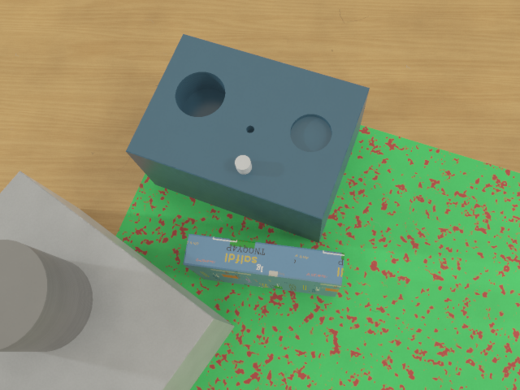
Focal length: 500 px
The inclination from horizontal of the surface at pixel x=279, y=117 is 0°.
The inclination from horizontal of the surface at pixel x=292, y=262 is 0°.
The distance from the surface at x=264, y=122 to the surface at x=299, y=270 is 0.090m.
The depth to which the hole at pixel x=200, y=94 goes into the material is 0.021m.
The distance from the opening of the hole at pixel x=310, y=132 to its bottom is 0.003m.
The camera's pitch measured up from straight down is 18°.
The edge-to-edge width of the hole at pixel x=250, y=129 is 0.005m.
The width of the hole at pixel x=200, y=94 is 0.031m.
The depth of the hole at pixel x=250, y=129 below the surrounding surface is 0.005m.
